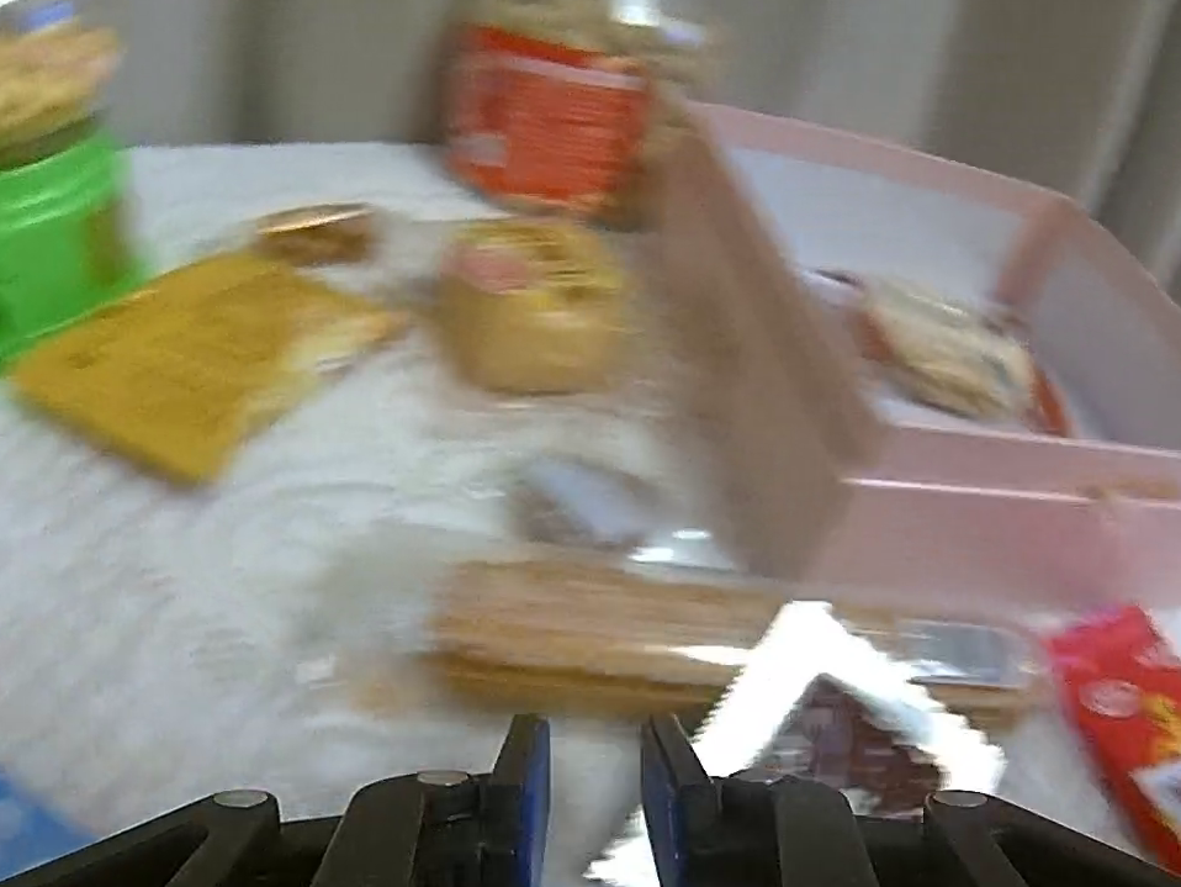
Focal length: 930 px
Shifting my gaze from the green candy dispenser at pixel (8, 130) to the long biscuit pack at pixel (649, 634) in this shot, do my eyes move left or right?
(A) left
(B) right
(B)
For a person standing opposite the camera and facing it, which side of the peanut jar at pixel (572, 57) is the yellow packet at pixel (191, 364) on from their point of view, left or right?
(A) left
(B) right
(B)
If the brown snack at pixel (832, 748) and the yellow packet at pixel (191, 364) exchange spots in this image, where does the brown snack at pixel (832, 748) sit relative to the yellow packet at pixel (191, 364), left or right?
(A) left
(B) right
(A)
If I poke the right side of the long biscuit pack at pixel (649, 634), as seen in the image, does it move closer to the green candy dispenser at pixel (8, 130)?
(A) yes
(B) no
(A)
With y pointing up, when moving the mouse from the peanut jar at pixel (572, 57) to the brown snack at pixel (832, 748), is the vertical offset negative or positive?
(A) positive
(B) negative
(B)
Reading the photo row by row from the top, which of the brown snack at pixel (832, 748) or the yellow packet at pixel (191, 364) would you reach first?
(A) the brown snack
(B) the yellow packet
(B)
